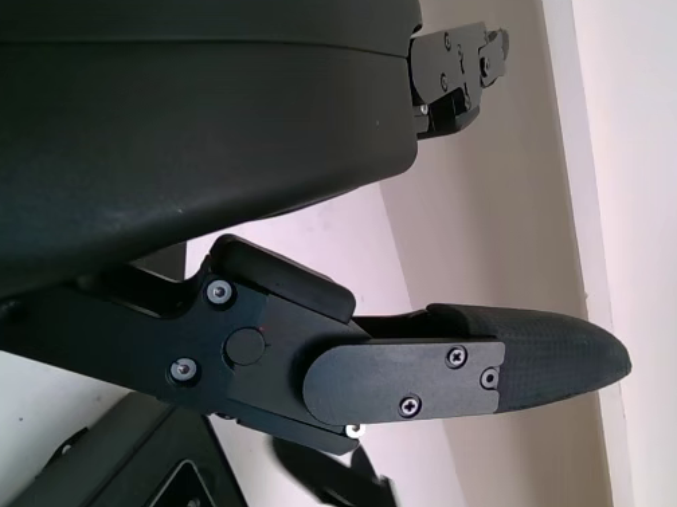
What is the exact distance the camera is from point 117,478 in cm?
19.3

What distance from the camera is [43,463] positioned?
208mm

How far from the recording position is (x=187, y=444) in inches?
8.97

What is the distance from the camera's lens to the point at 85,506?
18.1cm

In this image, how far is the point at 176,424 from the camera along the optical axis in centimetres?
22.4

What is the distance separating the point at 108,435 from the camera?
8.58 inches
